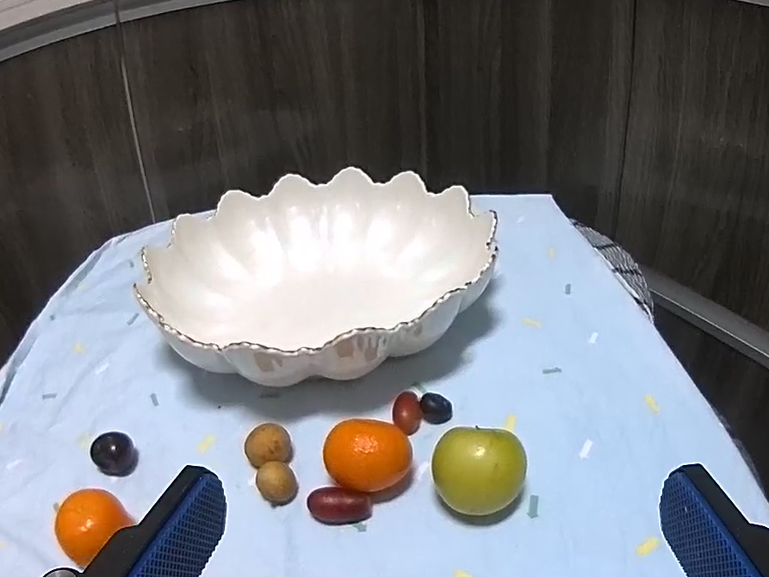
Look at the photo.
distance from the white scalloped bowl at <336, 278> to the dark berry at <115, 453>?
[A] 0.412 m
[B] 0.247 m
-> B
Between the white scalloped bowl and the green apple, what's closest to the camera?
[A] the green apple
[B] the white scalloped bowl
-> A
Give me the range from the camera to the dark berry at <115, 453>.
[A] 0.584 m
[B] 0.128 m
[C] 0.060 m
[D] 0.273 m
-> D
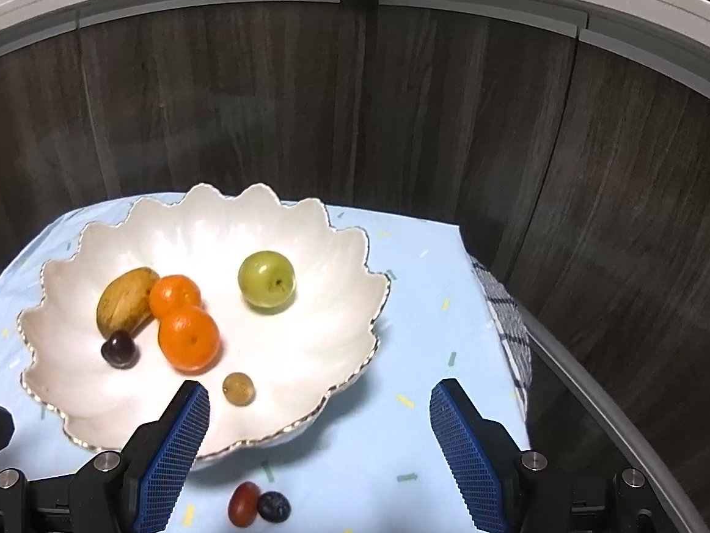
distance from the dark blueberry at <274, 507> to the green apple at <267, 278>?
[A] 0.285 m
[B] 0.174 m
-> B
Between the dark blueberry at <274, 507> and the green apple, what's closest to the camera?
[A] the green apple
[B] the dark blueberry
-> B
